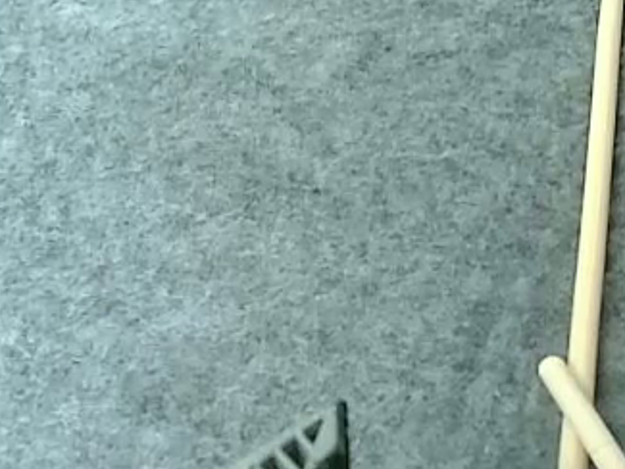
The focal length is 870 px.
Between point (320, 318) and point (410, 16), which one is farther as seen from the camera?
point (410, 16)

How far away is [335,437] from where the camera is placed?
11.8 centimetres

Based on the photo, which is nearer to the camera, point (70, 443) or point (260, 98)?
point (70, 443)

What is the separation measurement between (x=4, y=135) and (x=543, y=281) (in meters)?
0.14

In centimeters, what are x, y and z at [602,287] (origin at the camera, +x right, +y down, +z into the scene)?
(6.1, 1.1, 17.9)

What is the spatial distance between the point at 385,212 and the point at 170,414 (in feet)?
0.21

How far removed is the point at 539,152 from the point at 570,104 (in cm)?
1.5

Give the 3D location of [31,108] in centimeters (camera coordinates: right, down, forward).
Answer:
(-7.3, -3.3, 24.3)

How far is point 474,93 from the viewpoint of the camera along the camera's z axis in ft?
0.69

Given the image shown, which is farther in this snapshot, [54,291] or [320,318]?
[54,291]

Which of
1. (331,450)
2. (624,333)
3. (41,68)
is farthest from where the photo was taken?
(41,68)

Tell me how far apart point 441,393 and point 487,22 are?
0.324 feet

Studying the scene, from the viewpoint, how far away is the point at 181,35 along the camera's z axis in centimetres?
24.3

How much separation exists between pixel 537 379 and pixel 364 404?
0.119 ft

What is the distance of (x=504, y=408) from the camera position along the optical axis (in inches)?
6.74

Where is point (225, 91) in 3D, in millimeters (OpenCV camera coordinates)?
(-22, -37, 230)

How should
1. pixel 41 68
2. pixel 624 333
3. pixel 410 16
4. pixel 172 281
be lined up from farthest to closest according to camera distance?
pixel 41 68
pixel 410 16
pixel 172 281
pixel 624 333

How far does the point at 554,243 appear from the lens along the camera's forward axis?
186 millimetres

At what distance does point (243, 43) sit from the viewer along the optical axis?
0.776ft

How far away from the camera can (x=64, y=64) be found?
0.25 metres

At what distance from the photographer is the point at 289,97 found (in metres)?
0.22

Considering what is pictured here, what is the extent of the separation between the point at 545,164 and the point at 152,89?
10.4 centimetres

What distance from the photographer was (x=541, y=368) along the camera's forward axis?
0.558 ft
